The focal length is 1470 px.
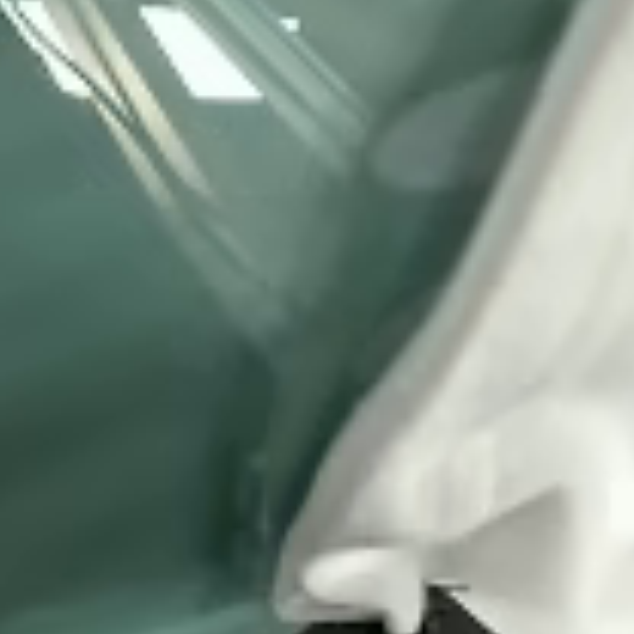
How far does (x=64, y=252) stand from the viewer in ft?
0.343

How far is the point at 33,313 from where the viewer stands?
107 millimetres

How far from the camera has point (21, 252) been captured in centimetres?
10.2

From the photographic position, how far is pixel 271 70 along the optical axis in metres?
0.104

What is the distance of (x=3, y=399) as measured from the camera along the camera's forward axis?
0.112m
